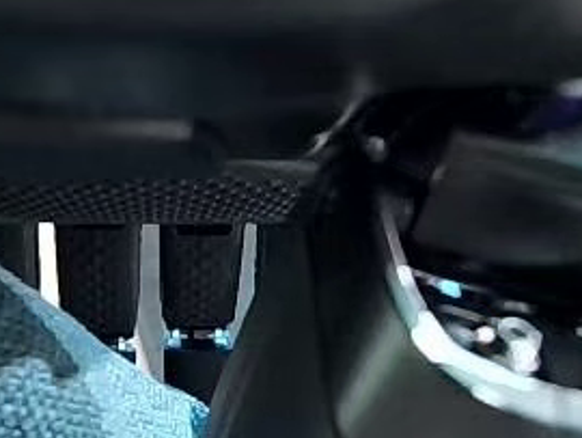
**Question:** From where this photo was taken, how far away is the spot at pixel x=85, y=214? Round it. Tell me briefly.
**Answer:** Looks like 0.08 metres.

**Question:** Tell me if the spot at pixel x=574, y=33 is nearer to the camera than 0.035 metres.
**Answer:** No

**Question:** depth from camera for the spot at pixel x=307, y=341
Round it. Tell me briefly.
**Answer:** I'd say 0.07 metres.

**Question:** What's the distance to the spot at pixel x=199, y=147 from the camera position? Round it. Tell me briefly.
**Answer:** The camera is 0.07 metres from the spot at pixel x=199, y=147.

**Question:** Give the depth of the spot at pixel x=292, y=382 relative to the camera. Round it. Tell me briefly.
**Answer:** 0.07 metres or so.

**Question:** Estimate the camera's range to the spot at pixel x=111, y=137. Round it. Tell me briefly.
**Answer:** It's roughly 0.06 metres from the lens.

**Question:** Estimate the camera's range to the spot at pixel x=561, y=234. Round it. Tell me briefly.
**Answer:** Somewhere near 0.07 metres.

